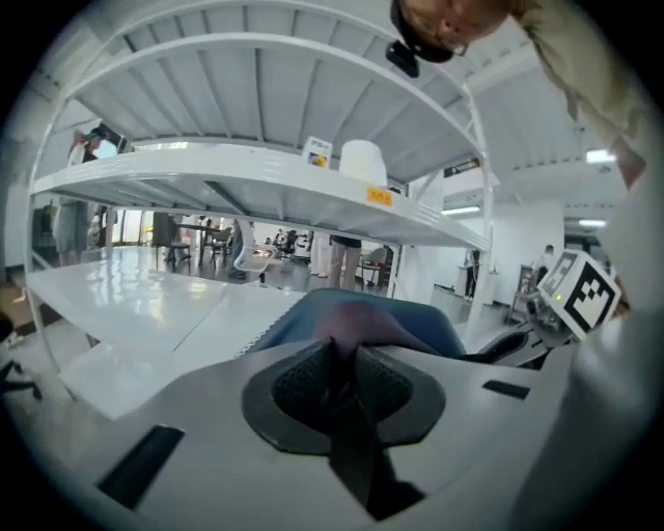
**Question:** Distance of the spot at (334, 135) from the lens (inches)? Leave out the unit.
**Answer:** 24.6

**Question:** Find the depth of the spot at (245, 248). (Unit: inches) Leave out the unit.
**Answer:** 56.8

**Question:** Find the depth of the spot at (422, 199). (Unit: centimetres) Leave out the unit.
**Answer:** 93.3

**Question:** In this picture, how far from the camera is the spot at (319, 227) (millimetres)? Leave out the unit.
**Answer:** 862

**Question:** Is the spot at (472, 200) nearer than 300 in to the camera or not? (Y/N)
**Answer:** Y.

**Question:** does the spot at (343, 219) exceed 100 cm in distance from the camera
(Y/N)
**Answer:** N.

